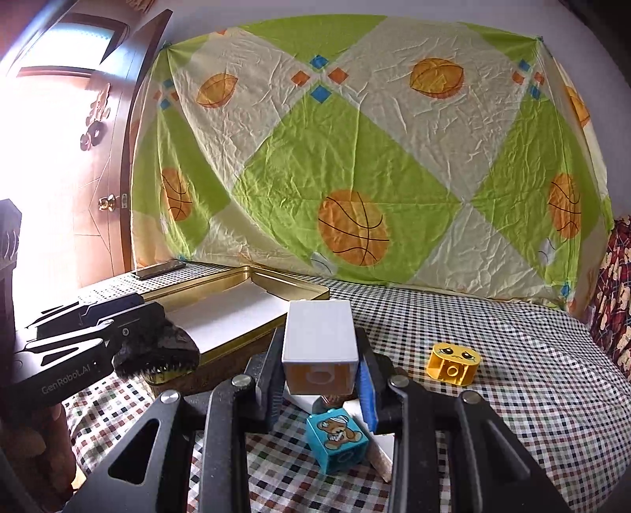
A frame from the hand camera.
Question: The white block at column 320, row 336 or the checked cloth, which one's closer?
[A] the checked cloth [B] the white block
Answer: B

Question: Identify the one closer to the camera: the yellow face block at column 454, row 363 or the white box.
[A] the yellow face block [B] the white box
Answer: B

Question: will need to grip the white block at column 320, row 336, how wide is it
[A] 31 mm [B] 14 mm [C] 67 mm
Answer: A

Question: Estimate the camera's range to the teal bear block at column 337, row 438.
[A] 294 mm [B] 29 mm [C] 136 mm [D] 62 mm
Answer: C

